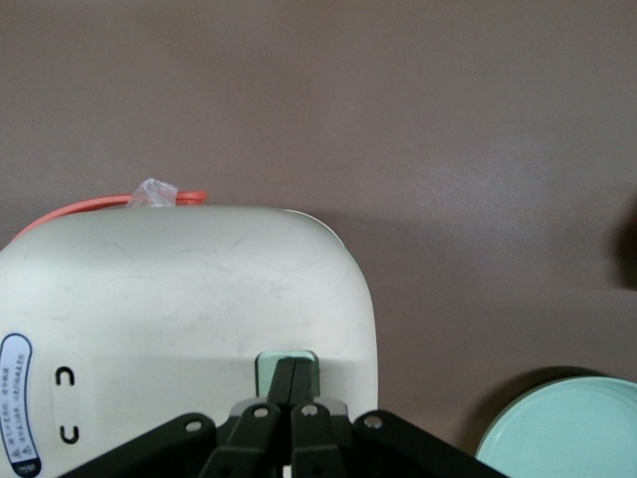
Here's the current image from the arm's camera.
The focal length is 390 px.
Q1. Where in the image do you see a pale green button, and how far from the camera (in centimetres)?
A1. column 264, row 363, 16 cm

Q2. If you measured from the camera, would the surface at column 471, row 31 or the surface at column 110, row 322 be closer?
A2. The surface at column 110, row 322

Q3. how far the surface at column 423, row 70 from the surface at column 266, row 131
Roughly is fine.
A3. 15 cm

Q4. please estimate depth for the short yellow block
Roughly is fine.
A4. Not in the image

